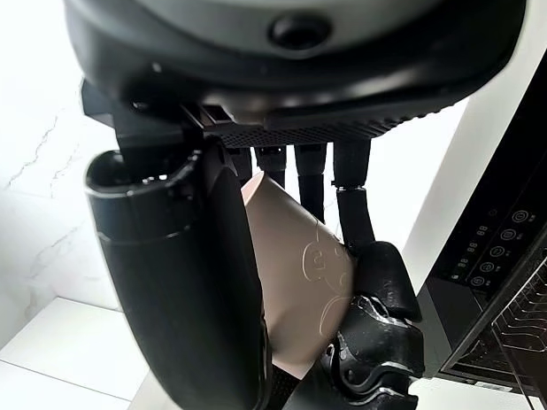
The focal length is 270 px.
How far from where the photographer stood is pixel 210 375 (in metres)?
0.074

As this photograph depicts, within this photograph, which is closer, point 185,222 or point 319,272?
point 185,222

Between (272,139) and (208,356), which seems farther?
(272,139)

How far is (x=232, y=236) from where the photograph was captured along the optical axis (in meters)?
0.073

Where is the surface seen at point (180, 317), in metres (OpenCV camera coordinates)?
(-0.023, 0.028, 0.066)

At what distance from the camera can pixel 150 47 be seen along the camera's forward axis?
0.048 m

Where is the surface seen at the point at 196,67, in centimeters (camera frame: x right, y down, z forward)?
(-1.4, -2.5, 5.0)

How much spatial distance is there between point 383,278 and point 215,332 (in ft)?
0.249

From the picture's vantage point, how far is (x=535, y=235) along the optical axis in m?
0.325

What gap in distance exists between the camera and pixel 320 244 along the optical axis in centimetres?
11.7

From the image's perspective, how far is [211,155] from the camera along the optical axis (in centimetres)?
6.5

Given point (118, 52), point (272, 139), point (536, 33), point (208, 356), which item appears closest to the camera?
point (118, 52)

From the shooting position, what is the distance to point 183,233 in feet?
0.202

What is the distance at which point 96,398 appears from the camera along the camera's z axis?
857 millimetres

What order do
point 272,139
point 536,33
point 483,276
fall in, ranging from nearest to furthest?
point 272,139 → point 536,33 → point 483,276

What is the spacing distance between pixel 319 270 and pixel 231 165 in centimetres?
6.4

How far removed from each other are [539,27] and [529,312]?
1.300ft

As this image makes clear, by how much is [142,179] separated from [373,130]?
0.069 meters

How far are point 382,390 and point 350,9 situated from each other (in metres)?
0.119

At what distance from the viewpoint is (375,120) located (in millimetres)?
75

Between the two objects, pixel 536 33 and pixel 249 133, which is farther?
pixel 536 33

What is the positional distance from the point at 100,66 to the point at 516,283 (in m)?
0.486

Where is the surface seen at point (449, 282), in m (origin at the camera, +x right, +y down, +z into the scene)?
(0.251, 0.110, 0.384)
